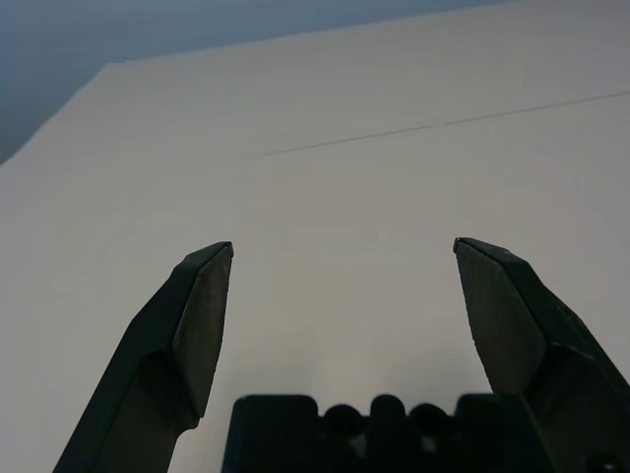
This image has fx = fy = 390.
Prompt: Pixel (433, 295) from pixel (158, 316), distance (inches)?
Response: 7.4

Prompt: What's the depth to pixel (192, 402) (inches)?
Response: 3.4

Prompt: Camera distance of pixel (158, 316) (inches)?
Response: 3.2

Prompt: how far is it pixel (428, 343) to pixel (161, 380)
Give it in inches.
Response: 6.4

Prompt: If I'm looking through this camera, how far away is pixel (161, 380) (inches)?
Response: 3.1

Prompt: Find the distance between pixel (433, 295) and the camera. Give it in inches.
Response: 9.3

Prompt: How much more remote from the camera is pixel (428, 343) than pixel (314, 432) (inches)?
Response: 5.8

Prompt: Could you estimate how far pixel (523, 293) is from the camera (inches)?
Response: 3.8

